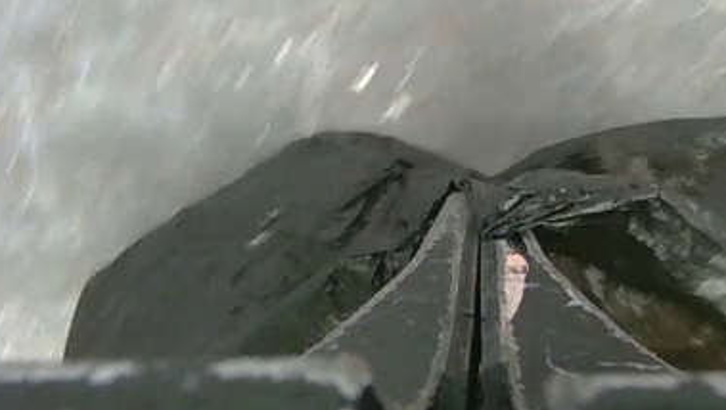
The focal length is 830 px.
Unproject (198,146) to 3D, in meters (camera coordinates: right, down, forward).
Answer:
(-0.082, -0.031, 0.442)

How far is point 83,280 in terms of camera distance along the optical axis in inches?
16.82

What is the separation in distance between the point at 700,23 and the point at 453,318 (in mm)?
473

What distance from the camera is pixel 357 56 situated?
18.13 inches

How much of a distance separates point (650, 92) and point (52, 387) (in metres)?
0.494

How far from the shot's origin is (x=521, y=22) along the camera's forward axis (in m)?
0.479

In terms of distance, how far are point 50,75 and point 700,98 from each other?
0.369 m

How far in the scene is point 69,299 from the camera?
0.426m

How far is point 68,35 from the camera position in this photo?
43.9 cm

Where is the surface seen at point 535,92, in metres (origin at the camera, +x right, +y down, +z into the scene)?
(0.102, -0.065, 0.475)

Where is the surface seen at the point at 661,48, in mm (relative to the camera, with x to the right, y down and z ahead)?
(187, -97, 492)

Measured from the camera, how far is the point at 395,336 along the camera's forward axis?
0.087 metres

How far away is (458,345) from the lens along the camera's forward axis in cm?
8.6

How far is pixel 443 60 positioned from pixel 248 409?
446 mm

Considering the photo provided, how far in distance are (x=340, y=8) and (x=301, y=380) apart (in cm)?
44.3

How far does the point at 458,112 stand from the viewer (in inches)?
18.35

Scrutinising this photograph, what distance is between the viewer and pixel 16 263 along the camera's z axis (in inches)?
16.67
